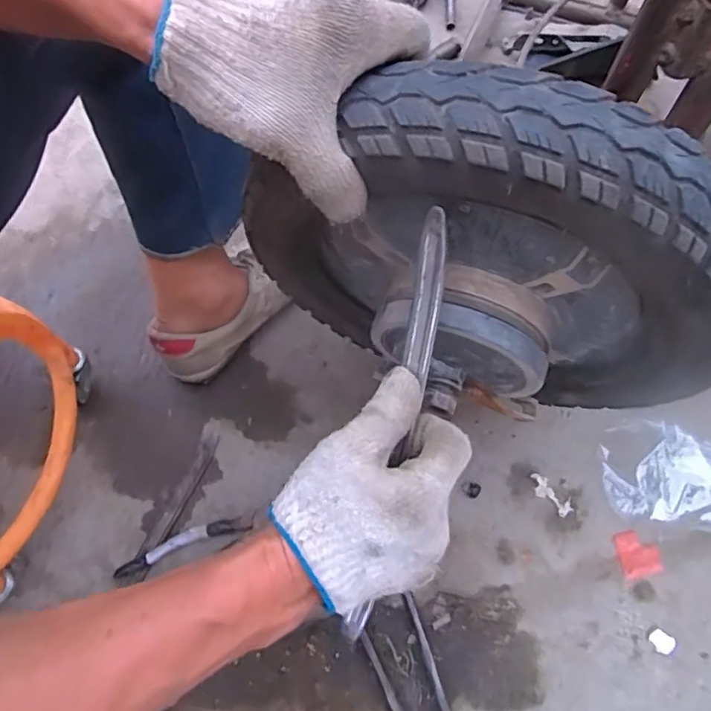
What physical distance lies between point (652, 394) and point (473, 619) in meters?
0.279

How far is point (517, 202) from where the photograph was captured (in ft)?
0.961

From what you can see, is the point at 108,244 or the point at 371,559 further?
the point at 108,244

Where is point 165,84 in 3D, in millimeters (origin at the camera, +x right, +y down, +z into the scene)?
(-89, -127, 278)

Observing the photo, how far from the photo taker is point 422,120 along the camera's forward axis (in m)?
0.277

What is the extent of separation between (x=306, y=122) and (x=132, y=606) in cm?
25.0

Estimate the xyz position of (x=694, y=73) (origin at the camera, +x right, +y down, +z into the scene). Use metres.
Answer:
(0.200, -0.167, 0.351)

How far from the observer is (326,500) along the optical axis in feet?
1.071

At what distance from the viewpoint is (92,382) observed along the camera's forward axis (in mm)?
654

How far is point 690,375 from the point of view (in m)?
0.385

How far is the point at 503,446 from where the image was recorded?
2.043 feet

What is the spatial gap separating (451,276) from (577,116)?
130mm

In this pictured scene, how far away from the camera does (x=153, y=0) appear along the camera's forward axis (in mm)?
264

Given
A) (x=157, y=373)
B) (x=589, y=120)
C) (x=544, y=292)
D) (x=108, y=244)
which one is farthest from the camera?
(x=108, y=244)

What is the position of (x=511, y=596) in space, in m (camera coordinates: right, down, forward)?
(0.149, 0.231, 0.567)

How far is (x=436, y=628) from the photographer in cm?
56.0

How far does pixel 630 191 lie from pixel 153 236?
410 millimetres

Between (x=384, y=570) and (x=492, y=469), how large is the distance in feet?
1.008

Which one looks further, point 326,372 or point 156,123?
point 326,372

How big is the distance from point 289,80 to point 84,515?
50.1 centimetres

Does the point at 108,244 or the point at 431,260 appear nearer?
the point at 431,260

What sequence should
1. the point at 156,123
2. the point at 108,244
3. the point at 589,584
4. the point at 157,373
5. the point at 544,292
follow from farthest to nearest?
the point at 108,244 > the point at 157,373 > the point at 589,584 > the point at 156,123 > the point at 544,292

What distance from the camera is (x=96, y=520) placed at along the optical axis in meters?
0.599
